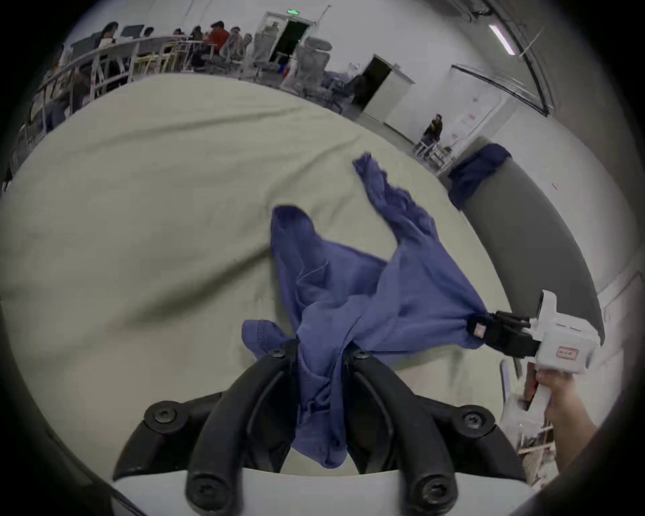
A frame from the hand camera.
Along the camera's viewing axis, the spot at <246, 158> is 27.5cm out.
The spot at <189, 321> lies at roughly 13.3cm from the camera.
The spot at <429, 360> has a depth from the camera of 23.4cm.
